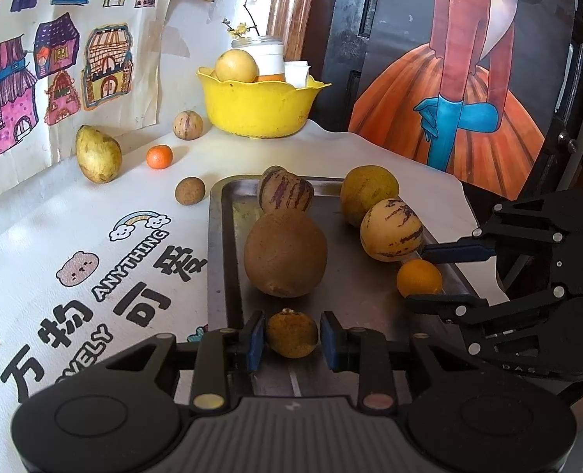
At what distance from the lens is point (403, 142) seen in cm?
72.5

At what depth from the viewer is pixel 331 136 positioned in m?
0.500

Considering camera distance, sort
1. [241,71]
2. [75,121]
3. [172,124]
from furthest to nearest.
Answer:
[172,124]
[241,71]
[75,121]

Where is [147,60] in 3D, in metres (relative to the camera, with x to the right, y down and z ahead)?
(-0.194, -0.240, 0.302)

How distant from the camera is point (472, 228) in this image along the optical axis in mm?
325

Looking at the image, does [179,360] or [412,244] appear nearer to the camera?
[179,360]

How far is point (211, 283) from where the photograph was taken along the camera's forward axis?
17.4 centimetres

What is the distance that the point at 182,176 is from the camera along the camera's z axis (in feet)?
1.006

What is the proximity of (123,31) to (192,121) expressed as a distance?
0.586ft

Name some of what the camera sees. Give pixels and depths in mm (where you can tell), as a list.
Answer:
- table [37, 258]
- metal tray [220, 250]: 199 mm
- large brown fruit [285, 255]: 168 mm
- small brownish-yellow fruit [292, 337]: 138 mm
- yellow bowl [259, 104]: 367 mm

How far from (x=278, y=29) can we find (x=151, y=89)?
0.888 ft

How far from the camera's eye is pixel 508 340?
4.25 inches

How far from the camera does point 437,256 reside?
0.194 meters

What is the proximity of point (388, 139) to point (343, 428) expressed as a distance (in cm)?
79.1

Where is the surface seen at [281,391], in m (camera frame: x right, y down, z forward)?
(-0.005, 0.081, 0.137)

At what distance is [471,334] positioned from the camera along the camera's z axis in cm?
13.2

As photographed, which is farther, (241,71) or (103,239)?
(241,71)

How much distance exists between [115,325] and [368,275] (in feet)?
0.614
